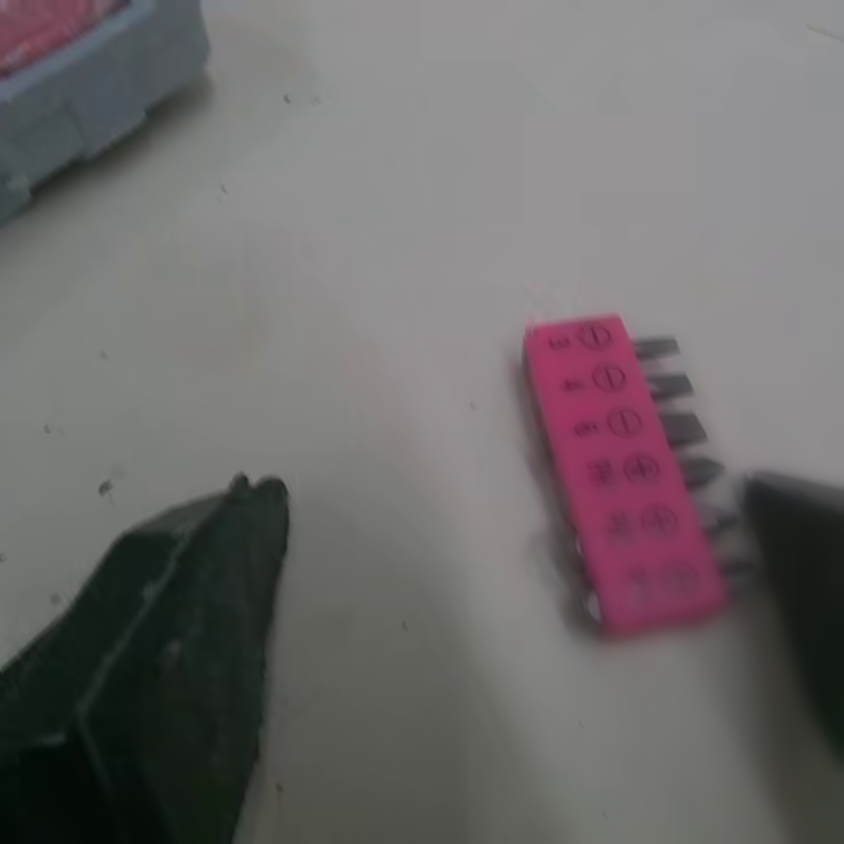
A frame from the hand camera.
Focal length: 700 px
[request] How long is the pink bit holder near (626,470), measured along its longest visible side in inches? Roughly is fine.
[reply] I'd say 2 in.
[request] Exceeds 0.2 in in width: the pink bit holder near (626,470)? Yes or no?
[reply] Yes
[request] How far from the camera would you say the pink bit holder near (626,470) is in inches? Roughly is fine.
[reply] Its depth is about 4 in.
